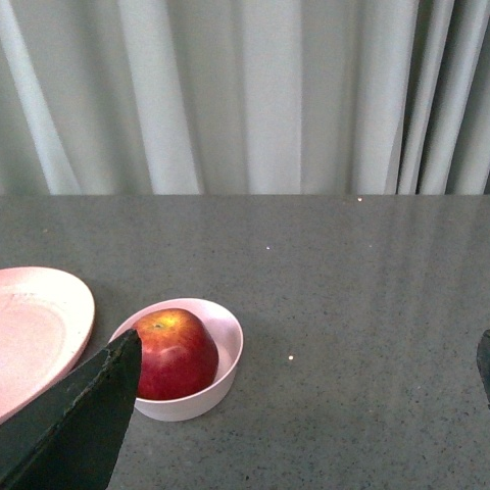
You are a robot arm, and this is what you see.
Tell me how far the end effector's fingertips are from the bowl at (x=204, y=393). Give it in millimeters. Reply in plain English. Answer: Straight-line range from the fingertips to the bowl at (x=204, y=393): 262 millimeters.
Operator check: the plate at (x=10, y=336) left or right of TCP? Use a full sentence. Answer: In the photo, the plate at (x=10, y=336) is found to the left of the gripper.
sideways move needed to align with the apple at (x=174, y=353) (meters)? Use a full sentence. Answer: I need to move sideways to line up with the apple at (x=174, y=353), and the move is 0.091 meters to the left.
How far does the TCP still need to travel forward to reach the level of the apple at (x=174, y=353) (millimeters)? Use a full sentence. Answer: Measured along the approach axis, the fingertips are short of the apple at (x=174, y=353) by 167 millimeters.
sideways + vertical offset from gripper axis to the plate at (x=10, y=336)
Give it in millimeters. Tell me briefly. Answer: Go 291 millimeters to the left and 224 millimeters down.
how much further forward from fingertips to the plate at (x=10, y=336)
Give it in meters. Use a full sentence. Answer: Along where the gripper points, the separation between its tips and the plate at (x=10, y=336) is 0.247 meters.
